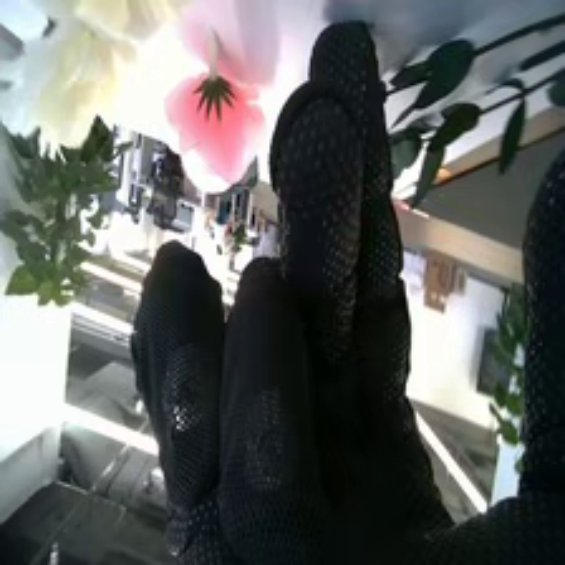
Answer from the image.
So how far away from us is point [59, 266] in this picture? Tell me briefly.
Around 256 cm.
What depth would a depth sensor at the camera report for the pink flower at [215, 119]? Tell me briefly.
It's about 13 cm away.
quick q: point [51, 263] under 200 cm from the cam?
no
